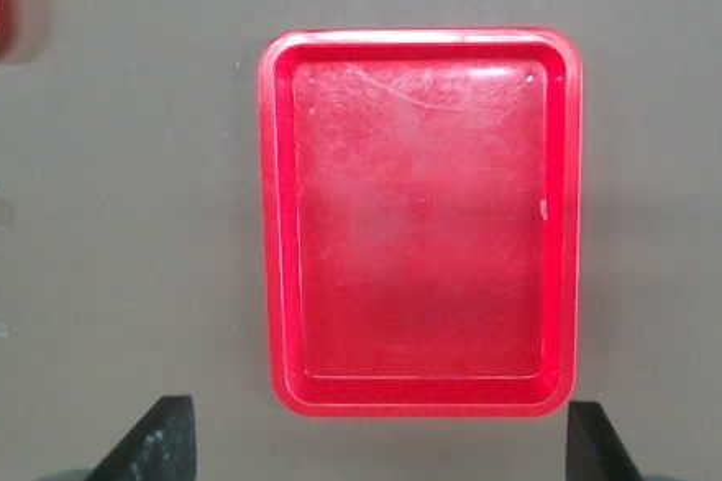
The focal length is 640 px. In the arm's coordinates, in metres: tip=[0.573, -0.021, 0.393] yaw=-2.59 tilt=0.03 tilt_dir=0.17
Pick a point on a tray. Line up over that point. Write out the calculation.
Tray: at (417, 222)
Spot straight below the gripper: (426, 204)
Error right in the image ≈ -0.008 m
Error up in the image ≈ -0.016 m
Image right, in the arm's axes = (cos(yaw), sin(yaw)) = (cos(-2.59), sin(-2.59)) = (-0.852, -0.524)
Image up, in the arm's axes = (-sin(yaw), cos(yaw)) = (0.524, -0.852)
Move = error right × image right + error up × image up = -0.008 × (-0.852, -0.524) + (-0.016) × (0.524, -0.852) = (-0.002, 0.018) m
Goal = tip + move = (0.573, -0.021) + (-0.002, 0.018) = (0.571, -0.003) m
Distance to move = √((-0.002)² + 0.018²) = 0.018 m
Lined up before moving (within 0.02 m)? 0.018 < 0.02, so yes
